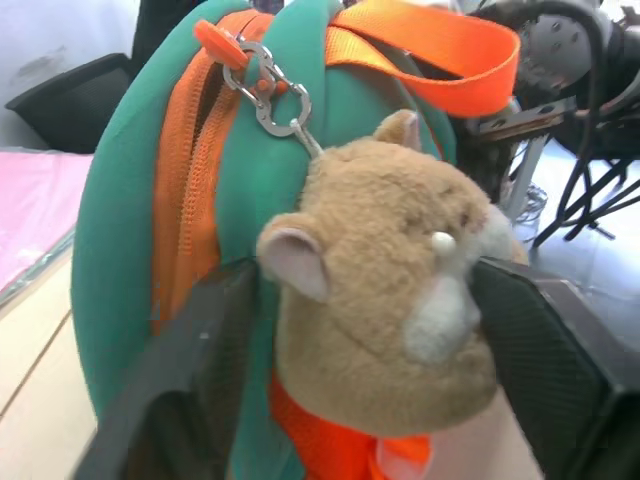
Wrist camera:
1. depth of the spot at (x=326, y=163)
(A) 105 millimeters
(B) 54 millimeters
(A)
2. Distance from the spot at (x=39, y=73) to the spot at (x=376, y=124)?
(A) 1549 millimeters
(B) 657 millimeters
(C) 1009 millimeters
(C)
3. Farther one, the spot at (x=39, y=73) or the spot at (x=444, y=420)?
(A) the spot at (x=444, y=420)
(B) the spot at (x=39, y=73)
(B)
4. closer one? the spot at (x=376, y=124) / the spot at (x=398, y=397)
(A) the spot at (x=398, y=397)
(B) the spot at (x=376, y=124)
(A)
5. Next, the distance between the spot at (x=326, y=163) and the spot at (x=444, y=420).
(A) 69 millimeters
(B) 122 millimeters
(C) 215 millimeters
(A)
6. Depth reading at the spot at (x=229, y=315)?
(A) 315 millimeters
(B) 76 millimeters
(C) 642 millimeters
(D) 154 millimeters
(B)
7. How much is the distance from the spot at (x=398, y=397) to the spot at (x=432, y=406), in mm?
8 millimeters
